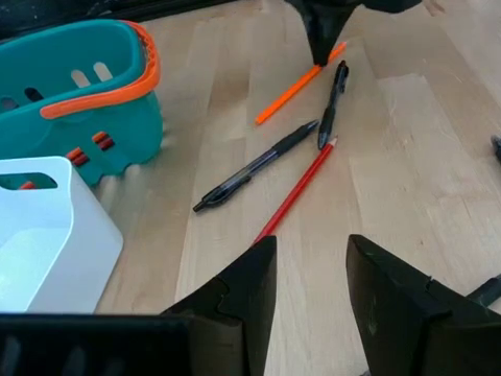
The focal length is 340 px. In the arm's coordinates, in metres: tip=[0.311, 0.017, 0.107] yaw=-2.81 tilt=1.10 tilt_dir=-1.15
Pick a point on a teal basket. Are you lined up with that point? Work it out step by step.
Teal basket: at (81, 92)
Where the gripper would land if lowered vertically: (339, 361)
Error right in the image ≈ -0.171 m
Error up in the image ≈ 0.172 m
Image right, in the arm's axes = (cos(yaw), sin(yaw)) = (cos(-2.81), sin(-2.81)) = (-0.946, -0.326)
Image up, in the arm's axes = (-sin(yaw), cos(yaw)) = (0.326, -0.946)
Move = error right · image right + error up · image up = -0.171 · (-0.946, -0.326) + 0.172 · (0.326, -0.946) = (0.218, -0.107) m
New position = tip + move = (0.311, 0.017) + (0.218, -0.107) = (0.529, -0.090) m
Length of the move = √(0.218² + (-0.107)²) = 0.243 m
Lined up (within 0.02 m)? 0.243 ≥ 0.02, so no
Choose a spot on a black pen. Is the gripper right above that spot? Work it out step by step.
Black pen: at (343, 69)
Where the gripper would land if lowered vertically: (339, 361)
Error right in the image ≈ 0.040 m
Error up in the image ≈ 0.290 m
Image right, in the arm's axes = (cos(yaw), sin(yaw)) = (cos(-2.81), sin(-2.81)) = (-0.946, -0.326)
Image up, in the arm's axes = (-sin(yaw), cos(yaw)) = (0.326, -0.946)
Move = error right · image right + error up · image up = 0.040 · (-0.946, -0.326) + 0.290 · (0.326, -0.946) = (0.057, -0.287) m
New position = tip + move = (0.311, 0.017) + (0.057, -0.287) = (0.368, -0.270) m
Length of the move = √(0.057² + (-0.287)²) = 0.293 m
Lined up (within 0.02 m)? 0.293 ≥ 0.02, so no
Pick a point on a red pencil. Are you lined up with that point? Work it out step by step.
Red pencil: at (319, 160)
Where the gripper would land if lowered vertically: (339, 361)
Error right in the image ≈ 0.002 m
Error up in the image ≈ 0.160 m
Image right, in the arm's axes = (cos(yaw), sin(yaw)) = (cos(-2.81), sin(-2.81)) = (-0.946, -0.326)
Image up, in the arm's axes = (-sin(yaw), cos(yaw)) = (0.326, -0.946)
Move = error right · image right + error up · image up = 0.002 · (-0.946, -0.326) + 0.160 · (0.326, -0.946) = (0.050, -0.152) m
New position = tip + move = (0.311, 0.017) + (0.050, -0.152) = (0.361, -0.135) m
Length of the move = √(0.050² + (-0.152)²) = 0.160 m
Lined up (within 0.02 m)? 0.160 ≥ 0.02, so no
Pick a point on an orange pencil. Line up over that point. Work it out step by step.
Orange pencil: at (308, 76)
Where the gripper would land if lowered vertically: (339, 361)
Error right in the image ≈ 0.000 m
Error up in the image ≈ 0.297 m
Image right, in the arm's axes = (cos(yaw), sin(yaw)) = (cos(-2.81), sin(-2.81)) = (-0.946, -0.326)
Image up, in the arm's axes = (-sin(yaw), cos(yaw)) = (0.326, -0.946)
Move = error right · image right + error up · image up = 0.000 · (-0.946, -0.326) + 0.297 · (0.326, -0.946) = (0.097, -0.281) m
New position = tip + move = (0.311, 0.017) + (0.097, -0.281) = (0.408, -0.264) m
Length of the move = √(0.097² + (-0.281)²) = 0.297 m
Lined up before the move (within 0.02 m)? 0.297 ≥ 0.02, so no
